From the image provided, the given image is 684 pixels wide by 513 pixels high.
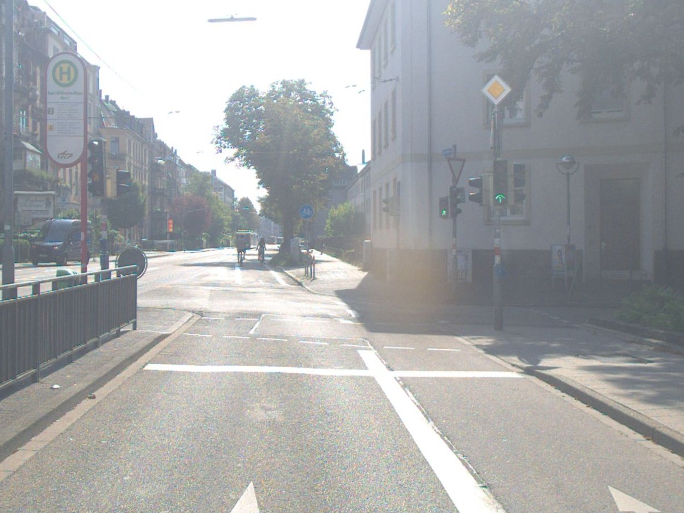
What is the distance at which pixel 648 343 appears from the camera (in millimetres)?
14082

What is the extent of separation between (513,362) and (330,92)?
59.4m

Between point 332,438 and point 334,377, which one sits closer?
point 332,438

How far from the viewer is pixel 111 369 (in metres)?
10.1

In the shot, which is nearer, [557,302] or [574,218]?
[557,302]

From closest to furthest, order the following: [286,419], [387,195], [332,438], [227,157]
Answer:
[332,438] < [286,419] < [387,195] < [227,157]

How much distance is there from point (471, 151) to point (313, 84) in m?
42.3

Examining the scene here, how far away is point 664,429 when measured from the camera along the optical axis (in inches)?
301

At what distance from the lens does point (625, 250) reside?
2894 centimetres

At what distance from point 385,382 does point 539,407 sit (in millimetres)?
2117

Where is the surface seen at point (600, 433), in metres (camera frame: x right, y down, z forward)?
(2.18, 1.43, 7.80)

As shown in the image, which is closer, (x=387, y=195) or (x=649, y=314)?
(x=649, y=314)

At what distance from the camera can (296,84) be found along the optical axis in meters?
70.4

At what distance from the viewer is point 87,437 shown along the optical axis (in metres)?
7.15

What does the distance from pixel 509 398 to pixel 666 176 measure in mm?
20072

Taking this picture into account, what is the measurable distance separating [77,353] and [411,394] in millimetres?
3888

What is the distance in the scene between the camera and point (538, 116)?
24.6 m

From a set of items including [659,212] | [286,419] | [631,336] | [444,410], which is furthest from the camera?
[659,212]

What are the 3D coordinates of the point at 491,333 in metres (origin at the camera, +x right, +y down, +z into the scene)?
(2.73, 1.35, 16.69)

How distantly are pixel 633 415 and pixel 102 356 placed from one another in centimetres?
624

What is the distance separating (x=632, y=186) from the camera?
28.8m

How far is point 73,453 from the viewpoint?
6.72 metres

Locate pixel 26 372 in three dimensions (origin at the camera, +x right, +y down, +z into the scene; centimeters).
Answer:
(-299, 105, 847)
